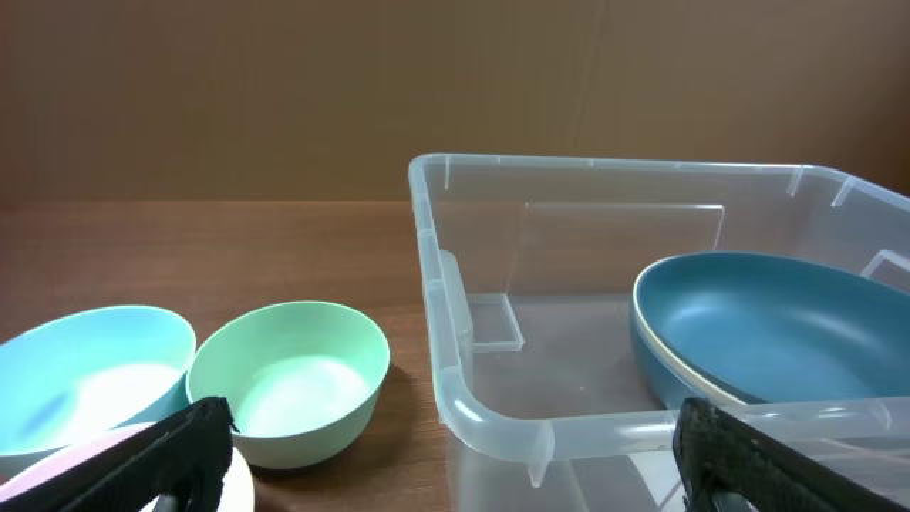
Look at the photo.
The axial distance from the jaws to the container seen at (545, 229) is 30.0 cm.
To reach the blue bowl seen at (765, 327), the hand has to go right.
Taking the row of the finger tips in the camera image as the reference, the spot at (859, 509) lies below it.
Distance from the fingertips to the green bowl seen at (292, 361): 27.6 cm.
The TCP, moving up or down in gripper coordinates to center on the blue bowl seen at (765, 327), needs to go 14.1 cm down.
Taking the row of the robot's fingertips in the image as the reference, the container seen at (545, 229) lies above it.
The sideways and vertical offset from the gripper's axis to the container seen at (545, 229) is 7.7 cm right and 8.3 cm down.
